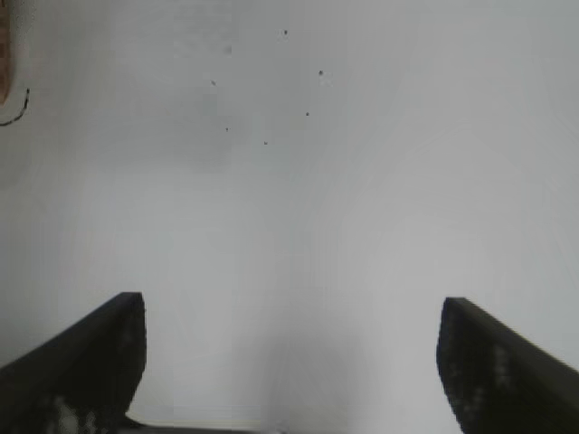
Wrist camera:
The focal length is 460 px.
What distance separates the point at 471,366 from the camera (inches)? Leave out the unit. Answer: 4.1
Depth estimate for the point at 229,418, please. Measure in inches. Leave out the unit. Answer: 13.2
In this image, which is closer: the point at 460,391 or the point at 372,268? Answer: point at 460,391
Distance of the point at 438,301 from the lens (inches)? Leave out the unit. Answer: 13.8
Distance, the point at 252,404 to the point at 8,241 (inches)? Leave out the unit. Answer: 8.7
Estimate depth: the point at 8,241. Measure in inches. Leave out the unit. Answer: 14.1
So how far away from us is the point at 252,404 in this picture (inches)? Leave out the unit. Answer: 13.2
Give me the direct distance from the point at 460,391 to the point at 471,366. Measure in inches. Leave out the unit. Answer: 0.4
